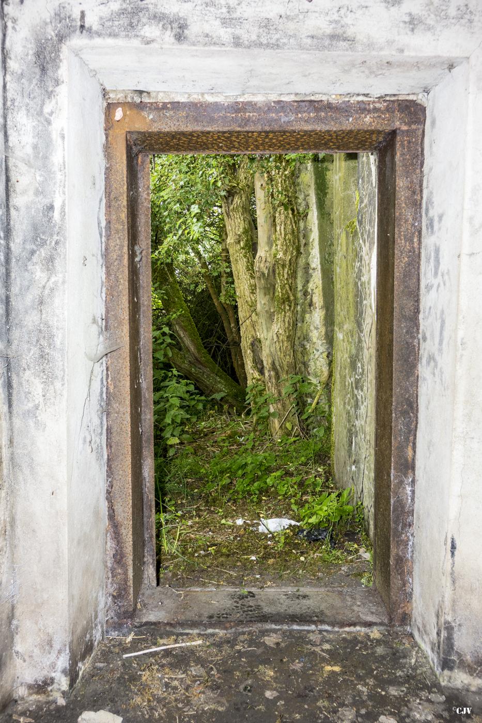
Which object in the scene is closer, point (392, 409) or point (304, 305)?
point (392, 409)

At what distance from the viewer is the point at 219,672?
1.98 meters

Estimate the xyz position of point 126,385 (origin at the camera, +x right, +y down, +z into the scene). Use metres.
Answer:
(-0.47, 0.10, 2.15)

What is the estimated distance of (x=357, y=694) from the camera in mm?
1863

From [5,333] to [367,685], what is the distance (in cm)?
181

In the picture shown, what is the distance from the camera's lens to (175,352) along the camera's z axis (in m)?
8.21

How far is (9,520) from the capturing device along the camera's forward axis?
5.91 ft

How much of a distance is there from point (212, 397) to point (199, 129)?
5539mm

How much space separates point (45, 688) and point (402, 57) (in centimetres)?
250

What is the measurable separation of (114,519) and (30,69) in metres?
1.71

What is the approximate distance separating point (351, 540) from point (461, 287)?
2.05 metres

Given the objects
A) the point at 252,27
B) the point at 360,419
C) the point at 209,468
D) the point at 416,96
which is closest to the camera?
the point at 252,27

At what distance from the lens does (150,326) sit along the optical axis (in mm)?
2377

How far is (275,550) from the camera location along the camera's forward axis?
3264 mm

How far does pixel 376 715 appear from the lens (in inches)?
69.7

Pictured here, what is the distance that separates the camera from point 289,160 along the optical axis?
5.45 metres

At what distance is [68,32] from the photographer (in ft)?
5.61

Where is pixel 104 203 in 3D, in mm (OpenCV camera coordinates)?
(-547, -635, 2086)

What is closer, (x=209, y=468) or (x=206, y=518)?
(x=206, y=518)

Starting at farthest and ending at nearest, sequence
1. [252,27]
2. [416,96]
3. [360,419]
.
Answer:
[360,419] > [416,96] > [252,27]

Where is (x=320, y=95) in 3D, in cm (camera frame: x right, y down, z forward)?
(31, -104, 204)

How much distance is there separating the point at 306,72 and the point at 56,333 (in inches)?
50.3

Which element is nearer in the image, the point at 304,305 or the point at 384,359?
the point at 384,359
